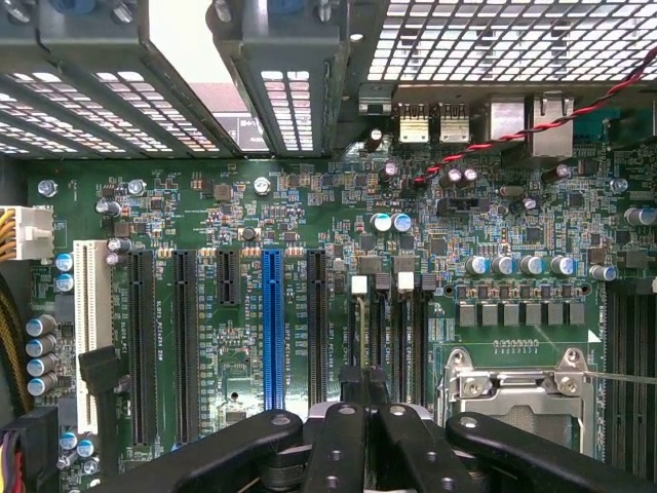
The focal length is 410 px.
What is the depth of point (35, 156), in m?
0.181
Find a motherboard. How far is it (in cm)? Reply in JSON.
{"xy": [236, 279], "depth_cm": 18.5}
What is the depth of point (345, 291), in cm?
19.1
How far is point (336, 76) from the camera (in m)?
0.101
